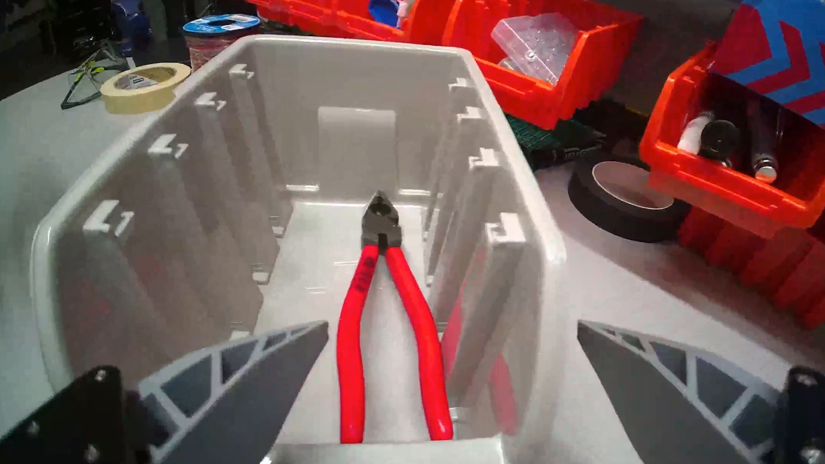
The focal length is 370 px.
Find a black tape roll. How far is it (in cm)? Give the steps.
Position in the image: (611, 194)
Edges: (573, 171), (681, 224)
Span in pixels = √((681 − 573)² + (224 − 171)²) = 120 px
Real span ≈ 10.4 cm
Distance = focal length × real span ÷ span in pixels = 370 × 10.4 ÷ 120 = 32.1 cm
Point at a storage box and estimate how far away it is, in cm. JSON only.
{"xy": [172, 251], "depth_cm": 13.9}
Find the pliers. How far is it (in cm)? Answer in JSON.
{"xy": [379, 222], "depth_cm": 25.5}
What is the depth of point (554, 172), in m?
0.39
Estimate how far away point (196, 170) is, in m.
0.16
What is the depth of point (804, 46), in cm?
13.4
